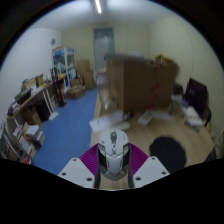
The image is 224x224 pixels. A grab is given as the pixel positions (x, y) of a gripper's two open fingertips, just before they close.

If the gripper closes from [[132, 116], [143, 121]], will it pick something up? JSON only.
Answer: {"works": false, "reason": "finger_hits_object"}

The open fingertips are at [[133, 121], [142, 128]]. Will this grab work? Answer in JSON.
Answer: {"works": false, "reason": "slips"}

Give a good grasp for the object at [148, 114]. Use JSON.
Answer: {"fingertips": [[140, 115], [152, 121]]}

